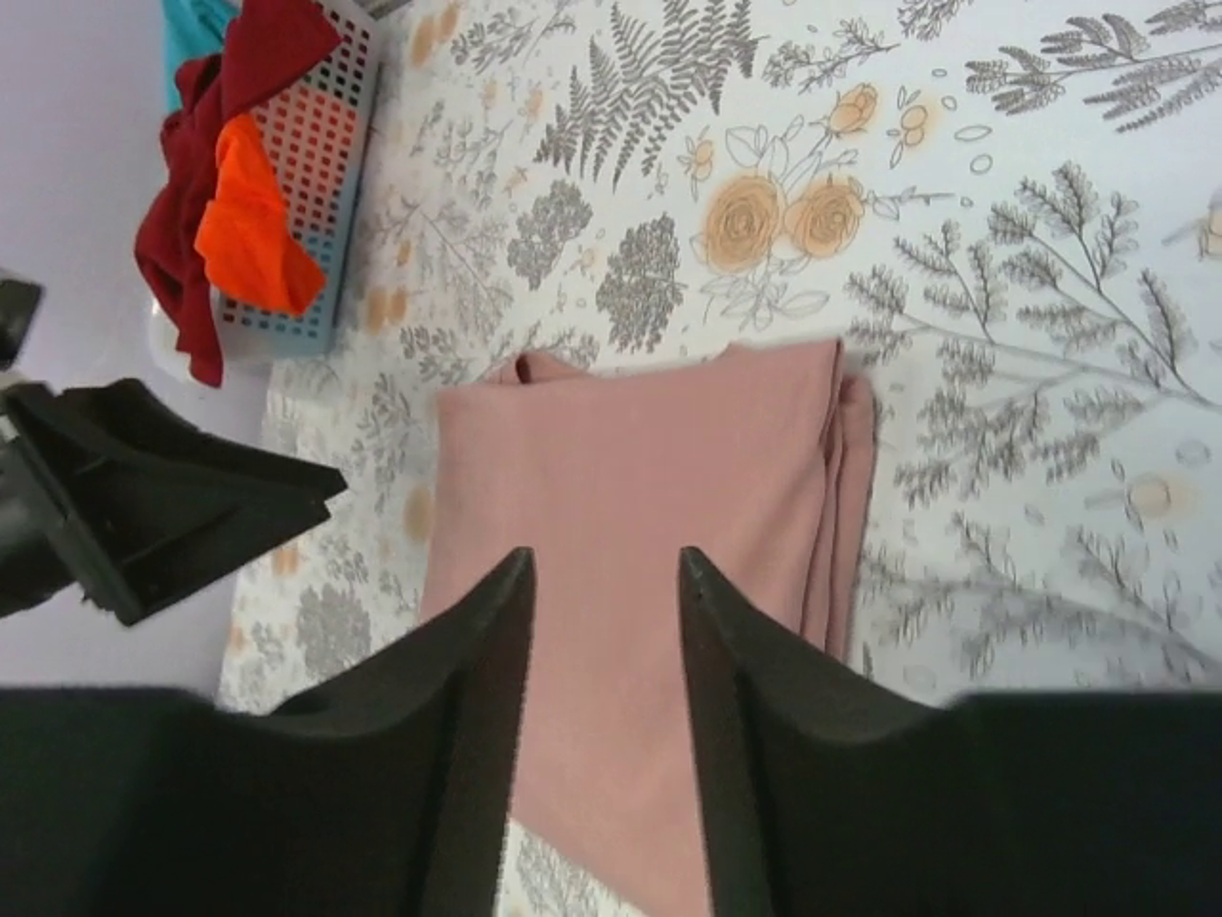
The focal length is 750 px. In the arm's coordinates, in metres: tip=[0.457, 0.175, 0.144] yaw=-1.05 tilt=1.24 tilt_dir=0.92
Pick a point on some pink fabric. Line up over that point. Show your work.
Pink fabric: pixel (736, 457)
Going straight down, the gripper lands at: (917, 579)
Error right in the image: about -0.059 m
Error up in the image: about 0.045 m
Image right, in the arm's axes = (cos(yaw), sin(yaw)) = (cos(-1.05), sin(-1.05)) = (0.498, -0.867)
Image up, in the arm's axes = (-sin(yaw), cos(yaw)) = (0.867, 0.498)
Move = error right * image right + error up * image up = -0.059 * (0.498, -0.867) + 0.045 * (0.867, 0.498) = (0.010, 0.074) m
Goal = tip + move = (0.457, 0.175) + (0.010, 0.074) = (0.467, 0.249) m
Length of the move = sqrt(0.010^2 + 0.074^2) = 0.075 m
Lined up to begin with (within 0.02 m)? 0.075 >= 0.02, so no
